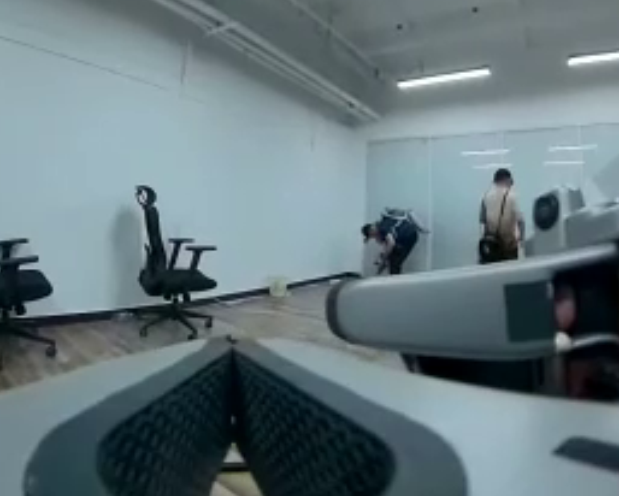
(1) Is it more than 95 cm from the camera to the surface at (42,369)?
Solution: Yes.
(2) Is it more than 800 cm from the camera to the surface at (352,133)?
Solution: No.
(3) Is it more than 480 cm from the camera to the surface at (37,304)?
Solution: No.
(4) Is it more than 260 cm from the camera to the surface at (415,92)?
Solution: Yes.
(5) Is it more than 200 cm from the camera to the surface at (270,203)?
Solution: Yes.
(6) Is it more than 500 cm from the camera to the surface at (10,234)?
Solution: No.
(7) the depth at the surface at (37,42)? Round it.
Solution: 200 cm.
